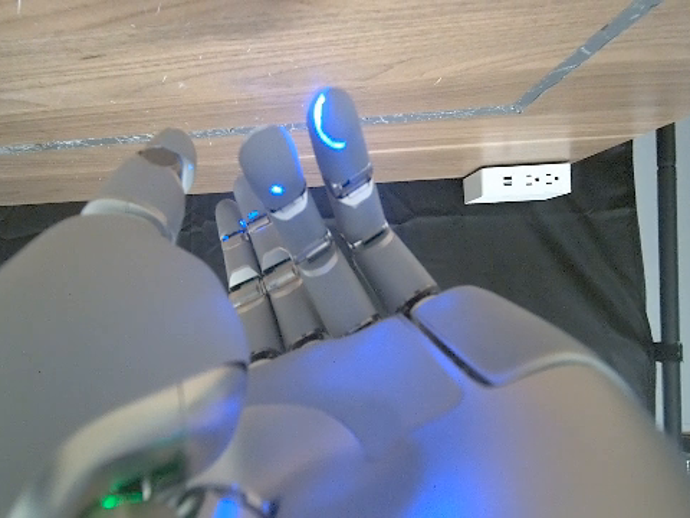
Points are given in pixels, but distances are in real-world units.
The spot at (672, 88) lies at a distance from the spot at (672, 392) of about 0.426m.
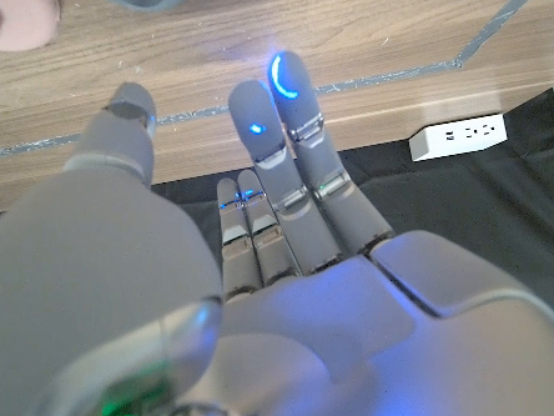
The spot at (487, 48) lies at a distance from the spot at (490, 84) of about 0.114m.
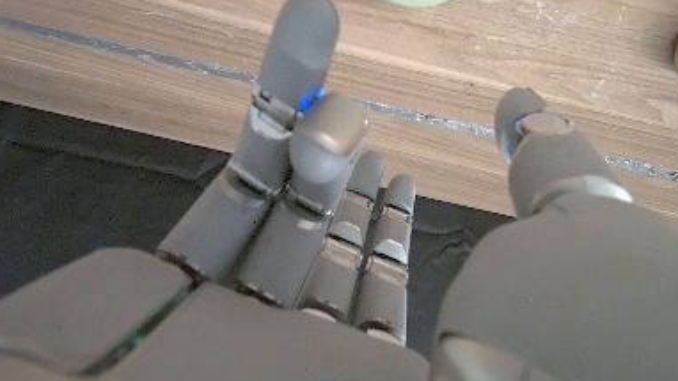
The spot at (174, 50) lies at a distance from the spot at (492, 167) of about 0.337m.
